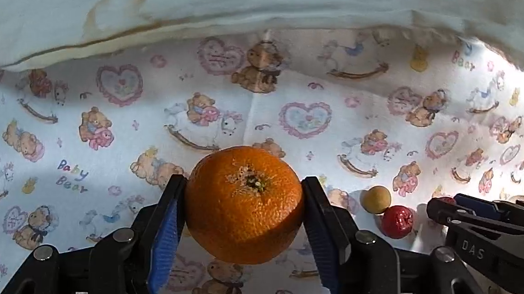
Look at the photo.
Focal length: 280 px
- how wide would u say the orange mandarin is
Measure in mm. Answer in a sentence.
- The orange mandarin measures 45 millimeters across.
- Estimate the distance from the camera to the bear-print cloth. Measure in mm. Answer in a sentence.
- The camera sees the bear-print cloth at a depth of 194 millimeters.
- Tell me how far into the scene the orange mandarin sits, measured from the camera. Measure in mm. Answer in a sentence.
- The camera is separated from the orange mandarin by 92 millimeters.
